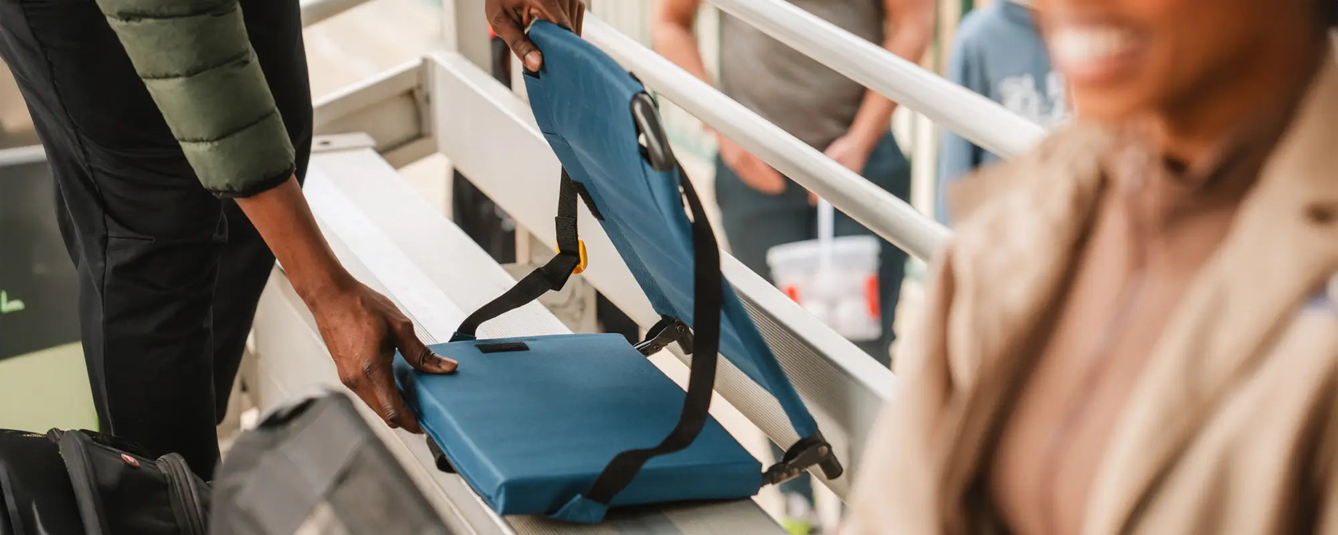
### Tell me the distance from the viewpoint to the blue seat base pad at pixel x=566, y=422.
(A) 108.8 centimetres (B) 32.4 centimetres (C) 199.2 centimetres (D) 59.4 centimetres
C

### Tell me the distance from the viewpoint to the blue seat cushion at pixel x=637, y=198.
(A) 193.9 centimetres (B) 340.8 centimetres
A

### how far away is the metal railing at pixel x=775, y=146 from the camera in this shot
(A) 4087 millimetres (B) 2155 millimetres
B

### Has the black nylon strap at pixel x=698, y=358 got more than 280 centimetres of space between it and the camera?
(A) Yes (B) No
B

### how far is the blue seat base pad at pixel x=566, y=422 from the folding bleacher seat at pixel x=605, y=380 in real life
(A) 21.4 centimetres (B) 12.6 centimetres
B

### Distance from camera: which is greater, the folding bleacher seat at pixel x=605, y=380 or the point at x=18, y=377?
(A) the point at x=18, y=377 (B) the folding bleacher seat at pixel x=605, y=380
A

